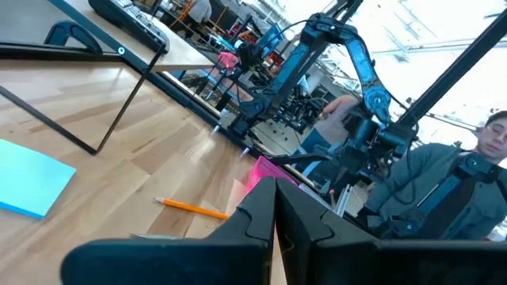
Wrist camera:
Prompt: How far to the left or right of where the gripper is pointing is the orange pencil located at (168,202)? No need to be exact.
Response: Left by 14 cm

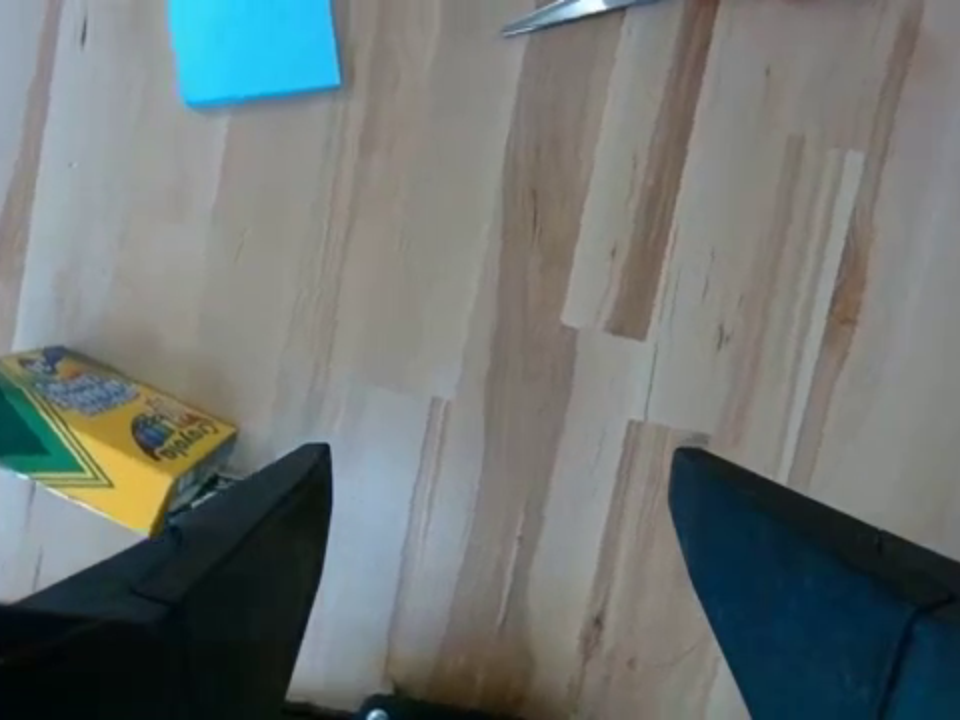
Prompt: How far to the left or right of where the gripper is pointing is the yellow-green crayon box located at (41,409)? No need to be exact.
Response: Left by 18 cm

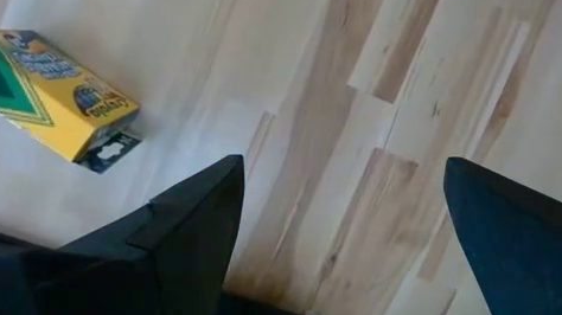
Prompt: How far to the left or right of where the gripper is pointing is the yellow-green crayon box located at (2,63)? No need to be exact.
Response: Left by 20 cm

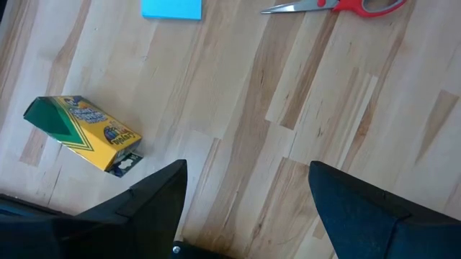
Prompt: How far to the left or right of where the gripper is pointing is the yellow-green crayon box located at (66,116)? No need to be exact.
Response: Left by 19 cm

